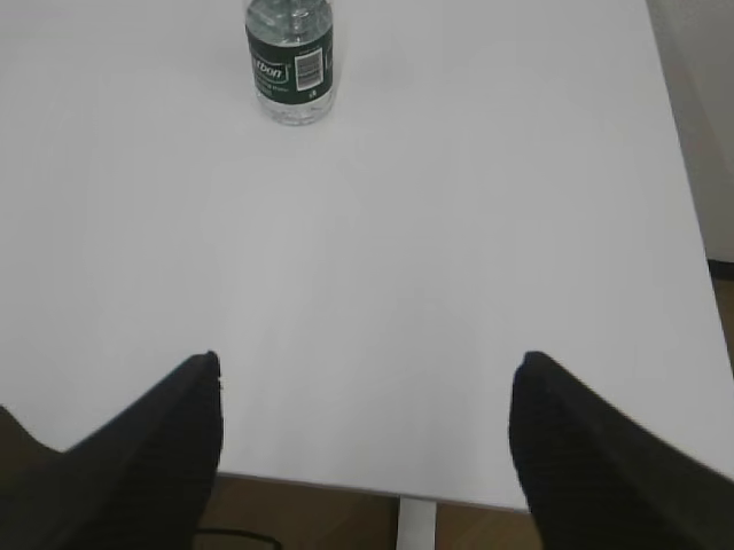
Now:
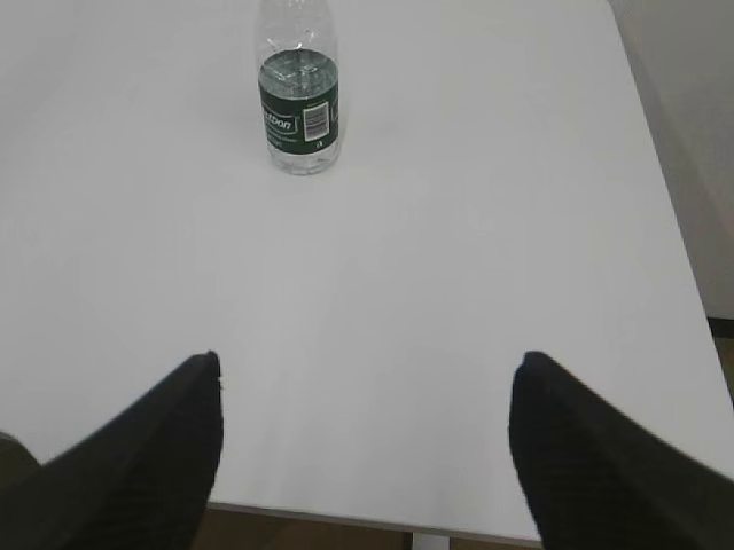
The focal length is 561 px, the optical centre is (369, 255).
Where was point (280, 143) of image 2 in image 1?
[270, 92]
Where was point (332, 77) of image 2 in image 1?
[326, 19]
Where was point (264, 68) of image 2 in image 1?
[251, 10]
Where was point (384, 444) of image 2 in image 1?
[376, 413]
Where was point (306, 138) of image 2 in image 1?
[298, 87]
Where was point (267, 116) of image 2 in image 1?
[256, 62]
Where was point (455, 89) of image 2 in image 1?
[460, 28]
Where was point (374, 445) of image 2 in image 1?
[366, 415]
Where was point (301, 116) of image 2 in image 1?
[292, 64]
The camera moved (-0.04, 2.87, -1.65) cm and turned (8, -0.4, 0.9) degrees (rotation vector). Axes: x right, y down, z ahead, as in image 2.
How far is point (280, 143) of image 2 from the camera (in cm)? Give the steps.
Same point in image 1: (270, 92)
Lens distortion: small
Without the rotation = (270, 92) rotated by (-8, 0.4, -0.9) degrees = (275, 176)
Disparity in y = 176 − 143 = 33 px
Pixels from centre = 176 − 255 = -79 px
Depth = (focal length × move down − pixels from centre × move ahead) ÷ disparity = (561 × 2.87 − (-79) × (-1.65)) ÷ 33 = (1610.07 − 130.35) ÷ 33 = 1479.72 ÷ 33 = 44.8 cm
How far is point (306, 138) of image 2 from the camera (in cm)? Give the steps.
Same point in image 1: (298, 87)
Lens distortion: small
Without the rotation = (298, 87) rotated by (-8, 0.4, -0.9) degrees = (302, 171)
Disparity in y = 171 − 138 = 33 px
Pixels from centre = 171 − 255 = -84 px
Depth = (focal length × move down − pixels from centre × move ahead) ÷ disparity = (561 × 2.87 − (-84) × (-1.65)) ÷ 33 = (1610.07 − 138.6) ÷ 33 = 1471.47 ÷ 33 = 44.6 cm
